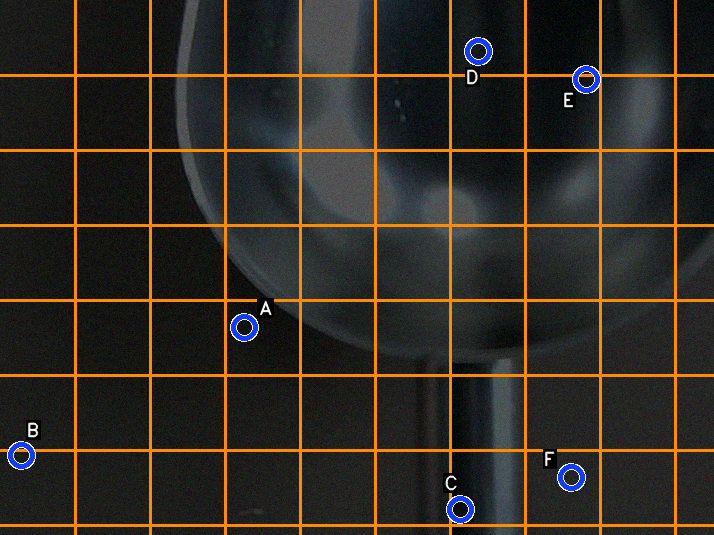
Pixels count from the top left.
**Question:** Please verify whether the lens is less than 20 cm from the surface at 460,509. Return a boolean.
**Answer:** true

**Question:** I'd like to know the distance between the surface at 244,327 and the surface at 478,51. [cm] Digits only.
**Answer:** 8.3

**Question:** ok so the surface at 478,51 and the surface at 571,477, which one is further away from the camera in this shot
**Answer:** surface at 571,477

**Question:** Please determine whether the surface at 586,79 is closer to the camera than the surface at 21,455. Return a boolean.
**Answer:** true

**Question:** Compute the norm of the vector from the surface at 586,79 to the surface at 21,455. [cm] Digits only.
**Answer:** 15.5

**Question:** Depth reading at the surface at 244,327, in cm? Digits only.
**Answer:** 18.6

